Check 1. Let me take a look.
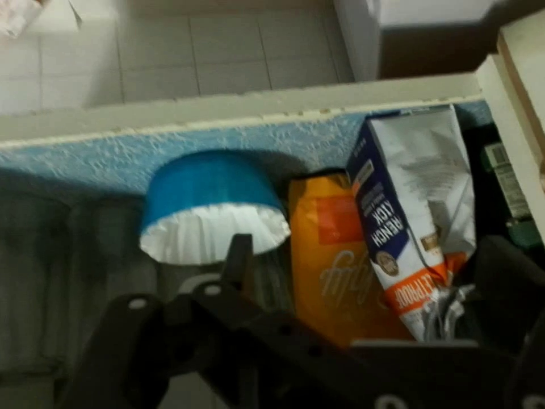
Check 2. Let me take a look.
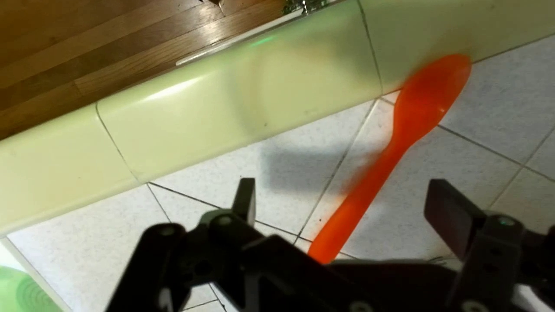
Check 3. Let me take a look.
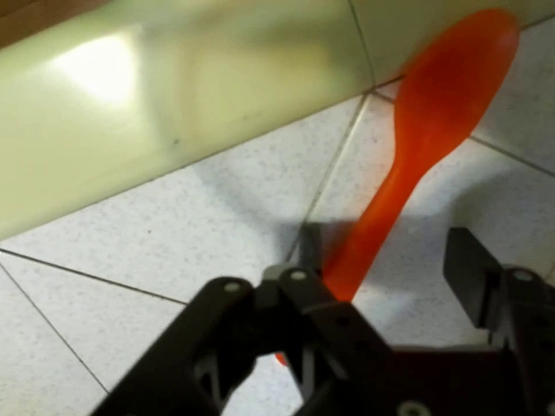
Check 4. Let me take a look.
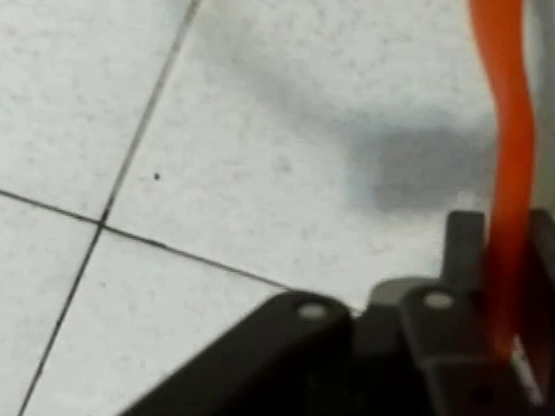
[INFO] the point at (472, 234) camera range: 0.154 metres
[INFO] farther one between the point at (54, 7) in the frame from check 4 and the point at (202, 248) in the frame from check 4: the point at (202, 248) in the frame from check 4
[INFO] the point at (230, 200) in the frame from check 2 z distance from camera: 0.210 metres
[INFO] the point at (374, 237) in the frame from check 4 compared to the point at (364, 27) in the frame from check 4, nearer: the point at (364, 27) in the frame from check 4
